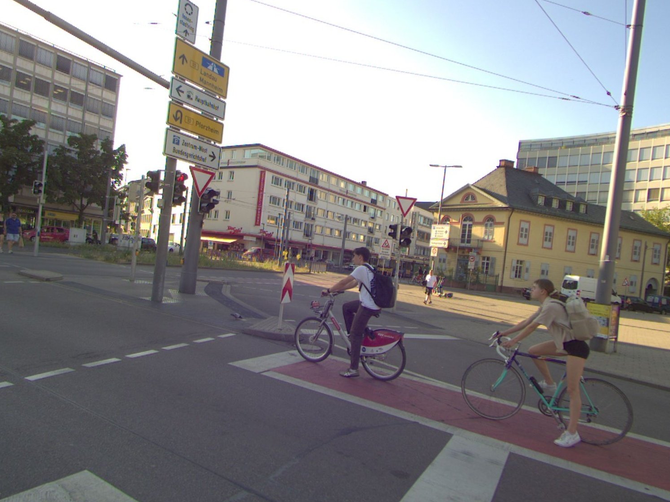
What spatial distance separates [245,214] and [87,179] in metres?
22.9

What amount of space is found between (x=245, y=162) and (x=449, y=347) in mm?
56777

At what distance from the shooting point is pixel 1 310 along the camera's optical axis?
23.7 ft

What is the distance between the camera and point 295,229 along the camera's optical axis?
232 feet

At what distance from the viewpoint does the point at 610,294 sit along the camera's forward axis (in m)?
12.6

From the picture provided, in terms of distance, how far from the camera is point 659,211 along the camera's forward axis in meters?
63.4

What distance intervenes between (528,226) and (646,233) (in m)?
18.0

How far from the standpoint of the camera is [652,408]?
7.13 metres

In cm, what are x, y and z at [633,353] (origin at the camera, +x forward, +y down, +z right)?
(1298, 277, 830)

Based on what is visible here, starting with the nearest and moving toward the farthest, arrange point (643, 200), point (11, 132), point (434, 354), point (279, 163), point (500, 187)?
point (434, 354), point (11, 132), point (500, 187), point (279, 163), point (643, 200)

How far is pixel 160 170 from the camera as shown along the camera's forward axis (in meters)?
11.0

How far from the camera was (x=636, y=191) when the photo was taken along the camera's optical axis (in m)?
75.1

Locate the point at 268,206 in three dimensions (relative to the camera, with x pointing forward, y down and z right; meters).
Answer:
(64.41, -6.27, -9.80)

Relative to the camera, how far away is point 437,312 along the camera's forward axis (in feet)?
64.0

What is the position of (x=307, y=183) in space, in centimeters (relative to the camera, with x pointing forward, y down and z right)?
(7136, -1040, -458)

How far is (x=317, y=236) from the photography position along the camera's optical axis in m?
75.2

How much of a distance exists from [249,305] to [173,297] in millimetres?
2199

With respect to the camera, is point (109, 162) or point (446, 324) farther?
point (109, 162)

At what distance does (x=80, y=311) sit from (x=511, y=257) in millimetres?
47770

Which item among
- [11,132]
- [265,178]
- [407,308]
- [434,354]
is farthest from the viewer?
[265,178]

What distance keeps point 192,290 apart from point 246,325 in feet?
16.3

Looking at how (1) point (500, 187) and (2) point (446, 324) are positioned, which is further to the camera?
(1) point (500, 187)

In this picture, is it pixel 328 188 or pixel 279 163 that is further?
pixel 328 188
